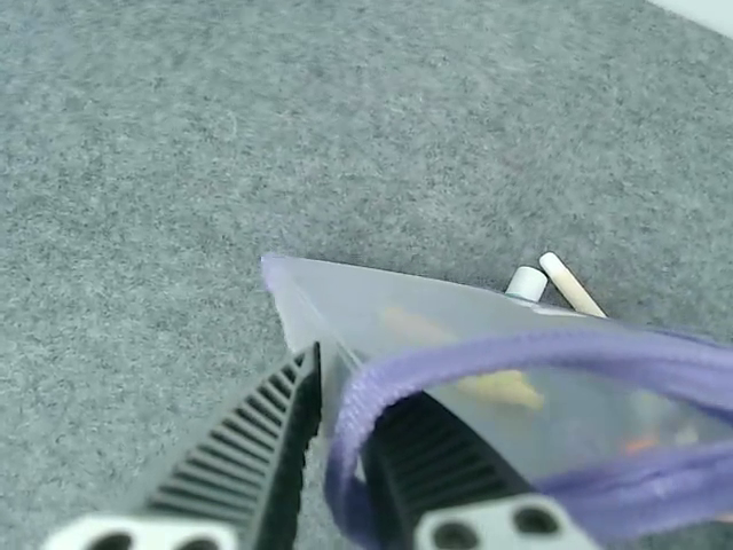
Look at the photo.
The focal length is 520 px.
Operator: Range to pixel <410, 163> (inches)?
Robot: Approx. 14 in
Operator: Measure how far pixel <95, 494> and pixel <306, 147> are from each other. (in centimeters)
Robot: Approx. 23 cm
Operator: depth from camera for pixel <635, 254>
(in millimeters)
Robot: Approx. 347 mm
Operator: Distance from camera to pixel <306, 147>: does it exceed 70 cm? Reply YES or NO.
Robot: NO
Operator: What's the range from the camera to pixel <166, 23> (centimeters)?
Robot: Approx. 36 cm
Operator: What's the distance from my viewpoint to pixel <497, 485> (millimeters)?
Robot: Approx. 84 mm
